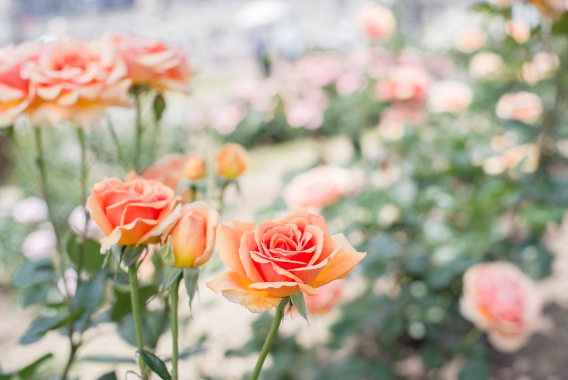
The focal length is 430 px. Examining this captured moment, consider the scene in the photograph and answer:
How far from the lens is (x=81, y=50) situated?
47 cm

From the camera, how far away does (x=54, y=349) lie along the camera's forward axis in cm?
154

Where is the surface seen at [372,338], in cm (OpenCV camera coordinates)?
(24, 40, 115)

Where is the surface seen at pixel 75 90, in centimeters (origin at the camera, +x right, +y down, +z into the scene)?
(-21, -10, 44)

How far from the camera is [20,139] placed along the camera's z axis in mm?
3180

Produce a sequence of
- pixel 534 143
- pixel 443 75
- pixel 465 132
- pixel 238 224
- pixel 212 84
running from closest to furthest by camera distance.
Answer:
pixel 238 224 → pixel 534 143 → pixel 465 132 → pixel 443 75 → pixel 212 84

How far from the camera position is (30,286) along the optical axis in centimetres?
56

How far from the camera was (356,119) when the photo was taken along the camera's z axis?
1510 millimetres

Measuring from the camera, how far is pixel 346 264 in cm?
28

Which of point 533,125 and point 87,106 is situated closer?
point 87,106

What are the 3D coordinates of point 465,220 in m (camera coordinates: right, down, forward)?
(0.46, 0.08, 1.08)

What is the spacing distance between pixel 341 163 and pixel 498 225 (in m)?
0.50

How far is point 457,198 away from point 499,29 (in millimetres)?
1559

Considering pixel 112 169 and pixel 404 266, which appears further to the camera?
pixel 112 169

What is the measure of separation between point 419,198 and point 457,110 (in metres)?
0.57

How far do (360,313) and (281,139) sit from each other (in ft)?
12.6

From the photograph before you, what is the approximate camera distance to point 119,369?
1.25 metres

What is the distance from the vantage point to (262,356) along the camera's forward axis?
28cm

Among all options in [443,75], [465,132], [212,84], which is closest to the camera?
[465,132]

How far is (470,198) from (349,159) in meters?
0.29

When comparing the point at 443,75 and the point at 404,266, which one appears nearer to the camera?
the point at 404,266

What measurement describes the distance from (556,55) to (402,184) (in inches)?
19.9

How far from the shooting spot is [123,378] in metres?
1.21
